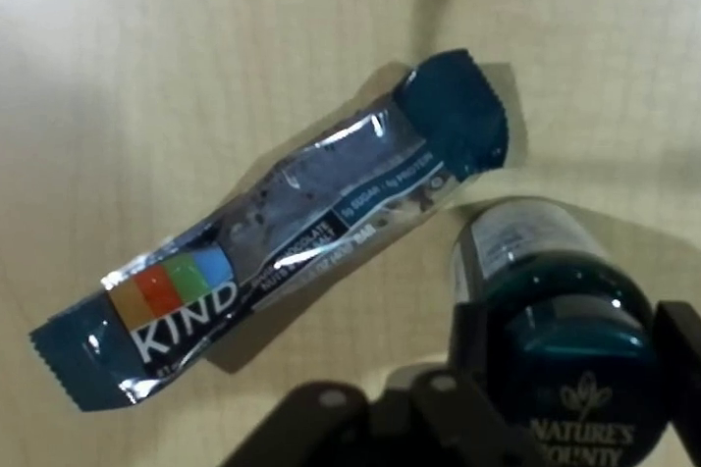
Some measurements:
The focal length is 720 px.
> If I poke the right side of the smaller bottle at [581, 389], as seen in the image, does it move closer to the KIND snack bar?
Yes
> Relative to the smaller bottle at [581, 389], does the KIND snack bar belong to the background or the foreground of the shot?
The background
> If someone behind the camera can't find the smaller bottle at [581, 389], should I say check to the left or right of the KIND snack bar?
Right
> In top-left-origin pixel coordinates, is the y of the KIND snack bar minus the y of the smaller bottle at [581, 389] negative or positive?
Negative
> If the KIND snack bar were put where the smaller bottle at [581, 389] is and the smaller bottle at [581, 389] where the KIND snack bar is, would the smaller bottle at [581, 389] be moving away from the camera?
Yes
